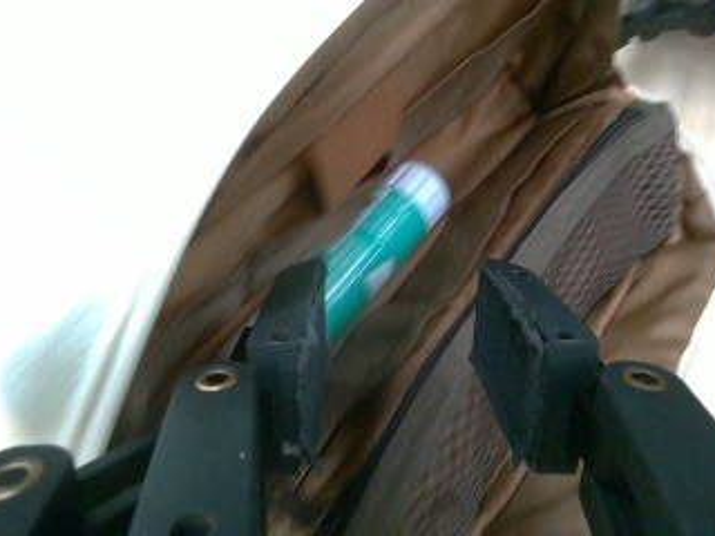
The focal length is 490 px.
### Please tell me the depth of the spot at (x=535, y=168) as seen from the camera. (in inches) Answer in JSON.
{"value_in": 7}

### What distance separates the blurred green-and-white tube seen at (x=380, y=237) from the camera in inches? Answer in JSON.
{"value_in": 6}

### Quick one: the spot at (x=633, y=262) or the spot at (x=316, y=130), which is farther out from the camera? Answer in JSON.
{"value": "spot at (x=633, y=262)"}

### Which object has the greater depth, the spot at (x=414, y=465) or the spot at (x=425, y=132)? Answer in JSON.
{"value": "spot at (x=425, y=132)"}

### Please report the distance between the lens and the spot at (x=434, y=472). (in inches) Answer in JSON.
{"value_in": 5}

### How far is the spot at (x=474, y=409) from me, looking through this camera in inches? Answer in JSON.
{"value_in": 5}

